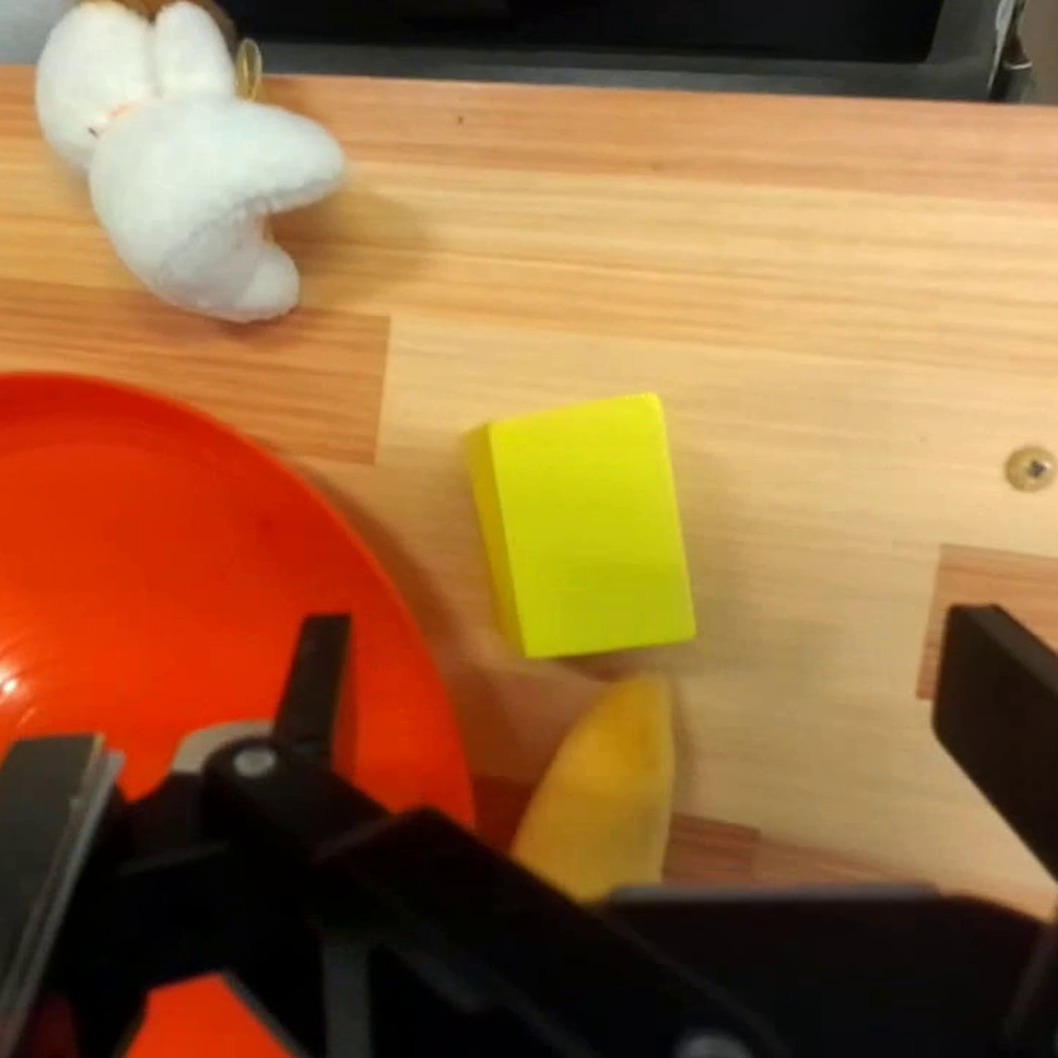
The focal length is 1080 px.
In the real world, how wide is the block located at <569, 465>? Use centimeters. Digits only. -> 3.8
